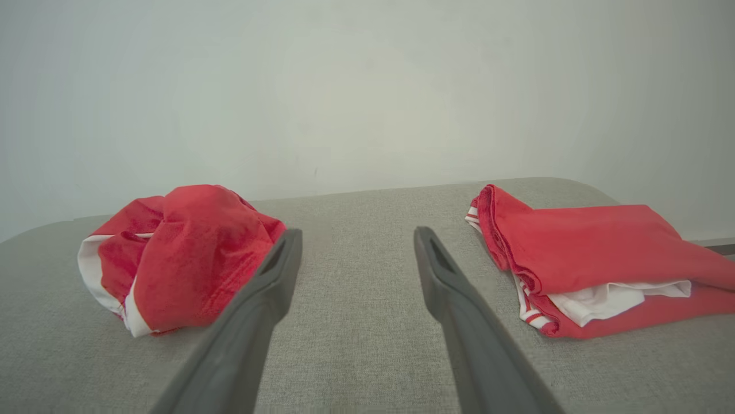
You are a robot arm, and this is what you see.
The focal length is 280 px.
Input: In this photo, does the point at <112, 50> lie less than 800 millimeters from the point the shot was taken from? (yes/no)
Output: Yes
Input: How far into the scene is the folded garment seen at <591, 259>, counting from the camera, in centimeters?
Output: 22.3 centimeters
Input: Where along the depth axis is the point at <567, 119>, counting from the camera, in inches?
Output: 21.0 inches
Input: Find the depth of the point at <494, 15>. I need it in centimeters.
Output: 46.0 centimeters
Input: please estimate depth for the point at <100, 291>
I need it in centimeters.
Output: 21.8 centimeters
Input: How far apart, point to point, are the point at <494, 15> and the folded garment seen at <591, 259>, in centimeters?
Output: 45.4 centimeters
